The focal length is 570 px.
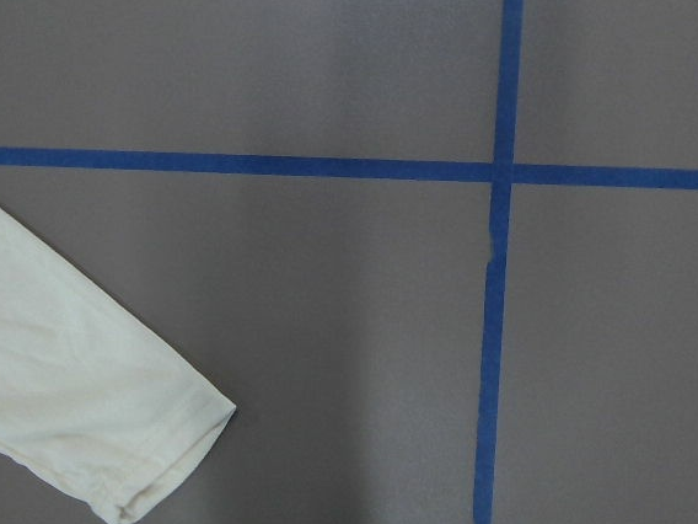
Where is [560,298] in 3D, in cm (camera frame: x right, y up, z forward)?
(10.8, -1.8, 29.2)

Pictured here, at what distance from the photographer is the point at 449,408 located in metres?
0.30

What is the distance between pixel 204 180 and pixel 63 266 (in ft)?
0.30

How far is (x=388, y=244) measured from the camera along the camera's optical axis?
0.973ft

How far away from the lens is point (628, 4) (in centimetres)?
28.0

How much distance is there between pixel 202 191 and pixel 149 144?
3.8cm

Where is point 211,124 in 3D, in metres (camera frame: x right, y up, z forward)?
(-0.073, 0.073, 0.299)

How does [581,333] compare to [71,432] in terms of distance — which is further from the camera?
[71,432]

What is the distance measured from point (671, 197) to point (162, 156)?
10.33 inches

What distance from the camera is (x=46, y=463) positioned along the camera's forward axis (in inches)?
12.46

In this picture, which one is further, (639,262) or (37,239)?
(37,239)

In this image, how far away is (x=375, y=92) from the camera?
0.958ft

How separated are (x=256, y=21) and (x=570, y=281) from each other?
8.29 inches

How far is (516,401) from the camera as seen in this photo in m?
0.30

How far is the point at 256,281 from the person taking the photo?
30.3cm

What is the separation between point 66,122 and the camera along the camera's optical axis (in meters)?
0.30

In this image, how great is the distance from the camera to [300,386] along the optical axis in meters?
0.31

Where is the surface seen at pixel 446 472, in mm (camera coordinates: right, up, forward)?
(51, -111, 302)

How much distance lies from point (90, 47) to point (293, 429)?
9.18 inches

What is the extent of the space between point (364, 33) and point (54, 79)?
169 millimetres
